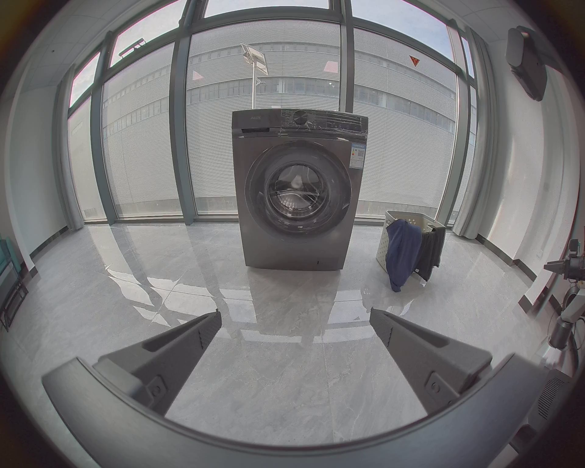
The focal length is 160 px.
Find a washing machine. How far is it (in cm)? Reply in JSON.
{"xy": [297, 160], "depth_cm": 65.2}
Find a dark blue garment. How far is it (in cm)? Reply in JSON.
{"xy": [405, 236], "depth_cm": 72.4}
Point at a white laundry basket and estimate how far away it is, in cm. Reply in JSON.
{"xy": [421, 220], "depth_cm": 96.1}
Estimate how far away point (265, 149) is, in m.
0.630
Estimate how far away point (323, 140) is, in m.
0.602
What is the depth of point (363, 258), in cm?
107.3
